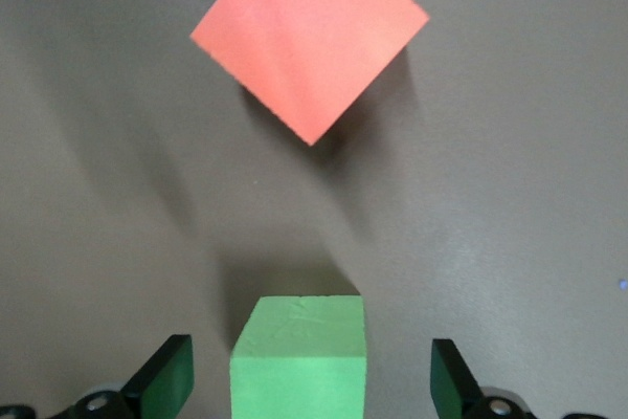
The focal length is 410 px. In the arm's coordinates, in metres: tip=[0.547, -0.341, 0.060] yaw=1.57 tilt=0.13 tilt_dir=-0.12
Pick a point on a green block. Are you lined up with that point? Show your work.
Green block: pixel (300, 370)
Going straight down, the gripper lands at: (315, 334)
Gap right in the picture ≈ -0.006 m
Gap up in the picture ≈ -0.009 m
Picture right, in the arm's axes = (cos(yaw), sin(yaw)) = (cos(1.57), sin(1.57)) = (0.001, 1.000)
Picture up, in the arm's axes = (-sin(yaw), cos(yaw)) = (-1.000, 0.001)
Move = gap right × picture right + gap up × picture up = -0.006 × (0.001, 1.000) + (-0.009) × (-1.000, 0.001) = (0.009, -0.006) m
Target = tip + move = (0.547, -0.341) + (0.009, -0.006) = (0.556, -0.347) m
Distance to move = √(0.009² + (-0.006)²) = 0.011 m
Lined up (within 0.02 m)? 0.011 < 0.02, so yes
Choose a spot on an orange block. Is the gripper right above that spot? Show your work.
Orange block: pixel (311, 40)
Going straight down, the gripper lands at: (315, 334)
Gap right in the picture ≈ 0.002 m
Gap up in the picture ≈ 0.122 m
Picture right, in the arm's axes = (cos(yaw), sin(yaw)) = (cos(1.57), sin(1.57)) = (0.001, 1.000)
Picture up, in the arm's axes = (-sin(yaw), cos(yaw)) = (-1.000, 0.001)
Move = gap right × picture right + gap up × picture up = 0.002 × (0.001, 1.000) + 0.122 × (-1.000, 0.001) = (-0.122, 0.002) m
Target = tip + move = (0.547, -0.341) + (-0.122, 0.002) = (0.425, -0.339) m
Distance to move = √((-0.122)² + 0.002²) = 0.122 m
Lined up (within 0.02 m)? 0.122 ≥ 0.02, so no
